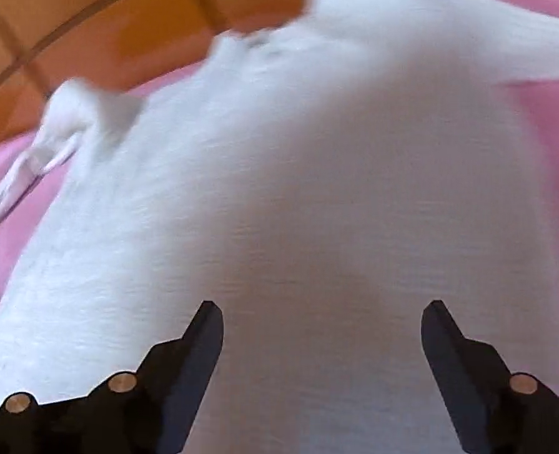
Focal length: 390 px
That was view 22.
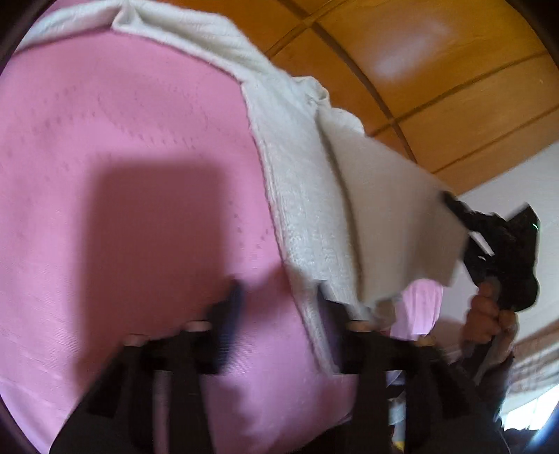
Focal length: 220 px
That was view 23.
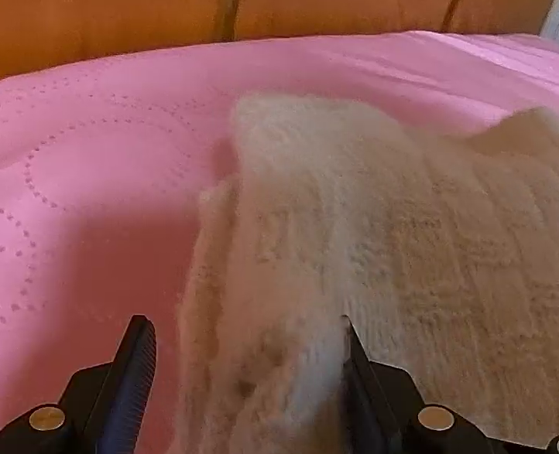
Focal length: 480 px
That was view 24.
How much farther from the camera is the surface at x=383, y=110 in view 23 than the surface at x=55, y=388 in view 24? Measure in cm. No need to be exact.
34 cm.

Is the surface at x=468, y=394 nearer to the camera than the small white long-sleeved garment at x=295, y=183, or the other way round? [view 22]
The surface at x=468, y=394.

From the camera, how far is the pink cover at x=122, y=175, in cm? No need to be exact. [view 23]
About 11 cm.

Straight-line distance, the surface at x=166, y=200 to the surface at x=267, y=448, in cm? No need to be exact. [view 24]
About 18 cm.

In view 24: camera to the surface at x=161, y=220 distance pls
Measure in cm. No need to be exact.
About 25 cm.

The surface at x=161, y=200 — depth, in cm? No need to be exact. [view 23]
About 12 cm.

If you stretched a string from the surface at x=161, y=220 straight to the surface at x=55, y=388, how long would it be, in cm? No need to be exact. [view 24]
About 11 cm.

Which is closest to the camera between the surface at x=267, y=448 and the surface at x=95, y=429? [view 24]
The surface at x=95, y=429.

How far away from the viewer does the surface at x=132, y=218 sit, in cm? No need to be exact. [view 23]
About 10 cm.

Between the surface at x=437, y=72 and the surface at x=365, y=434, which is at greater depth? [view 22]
The surface at x=437, y=72.

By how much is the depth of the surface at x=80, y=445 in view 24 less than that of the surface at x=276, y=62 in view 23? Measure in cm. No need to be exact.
32 cm.

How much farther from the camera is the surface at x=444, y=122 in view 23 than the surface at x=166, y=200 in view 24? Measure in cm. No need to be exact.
26 cm.

